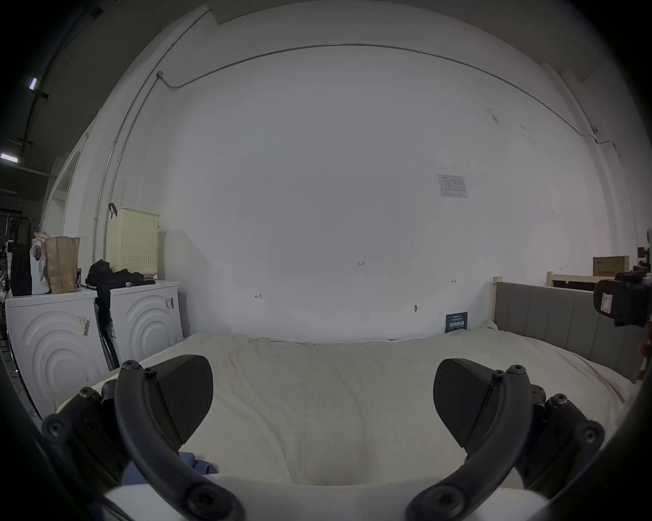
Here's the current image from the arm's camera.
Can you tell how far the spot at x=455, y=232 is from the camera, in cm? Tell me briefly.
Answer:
Roughly 109.6 cm from the viewpoint.
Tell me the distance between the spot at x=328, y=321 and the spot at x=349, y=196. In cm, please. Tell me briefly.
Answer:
Close to 76.1 cm.
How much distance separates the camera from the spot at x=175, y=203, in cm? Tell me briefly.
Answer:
Around 126.2 cm.
